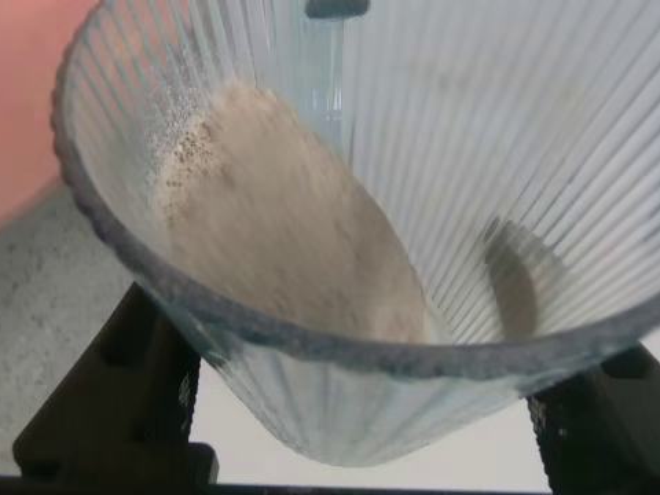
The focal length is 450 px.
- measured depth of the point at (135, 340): 8.2 cm
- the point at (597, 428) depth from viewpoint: 7.5 cm
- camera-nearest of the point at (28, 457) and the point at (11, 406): The point at (28, 457)
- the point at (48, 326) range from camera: 20.3 cm
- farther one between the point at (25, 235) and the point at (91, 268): The point at (91, 268)
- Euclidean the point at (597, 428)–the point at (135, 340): 8.3 cm
